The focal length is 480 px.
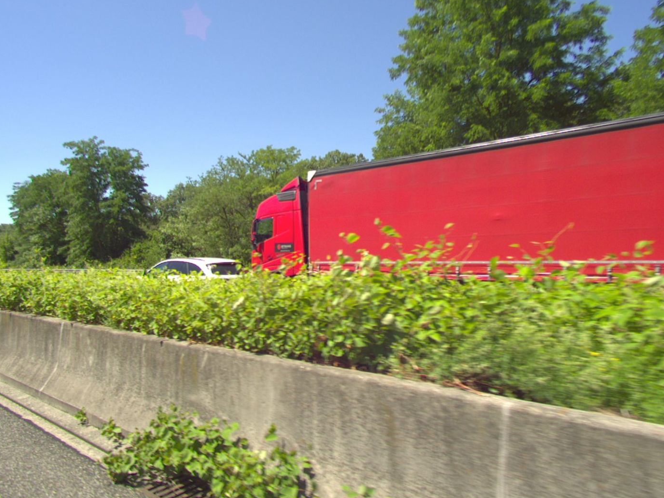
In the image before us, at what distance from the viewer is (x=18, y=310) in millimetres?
6816

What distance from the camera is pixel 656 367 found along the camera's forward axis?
85.8 inches

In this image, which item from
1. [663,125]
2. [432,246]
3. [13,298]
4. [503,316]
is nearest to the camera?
[503,316]

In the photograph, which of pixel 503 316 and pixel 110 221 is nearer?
pixel 503 316

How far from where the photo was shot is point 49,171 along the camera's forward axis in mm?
65207

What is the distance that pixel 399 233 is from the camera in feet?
10.8

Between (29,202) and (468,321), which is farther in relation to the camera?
(29,202)

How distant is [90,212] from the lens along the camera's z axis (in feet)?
183

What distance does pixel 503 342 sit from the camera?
2.50m

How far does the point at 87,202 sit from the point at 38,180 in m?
15.5

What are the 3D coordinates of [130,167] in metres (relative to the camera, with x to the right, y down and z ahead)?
(-23.68, -9.26, 55.38)

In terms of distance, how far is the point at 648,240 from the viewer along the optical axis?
287 centimetres

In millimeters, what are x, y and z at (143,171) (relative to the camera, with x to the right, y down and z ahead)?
(-22770, -9111, 56930)

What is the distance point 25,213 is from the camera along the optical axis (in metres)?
68.9

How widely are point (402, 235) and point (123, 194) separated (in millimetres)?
57801

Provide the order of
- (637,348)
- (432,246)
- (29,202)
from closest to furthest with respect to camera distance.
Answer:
(637,348), (432,246), (29,202)

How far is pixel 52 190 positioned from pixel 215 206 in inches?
1236

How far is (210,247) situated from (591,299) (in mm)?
41406

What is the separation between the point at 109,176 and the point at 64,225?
44.4 ft

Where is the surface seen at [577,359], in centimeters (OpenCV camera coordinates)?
(115, 50, 228)

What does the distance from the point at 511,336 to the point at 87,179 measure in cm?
5986

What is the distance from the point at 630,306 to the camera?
2654 millimetres
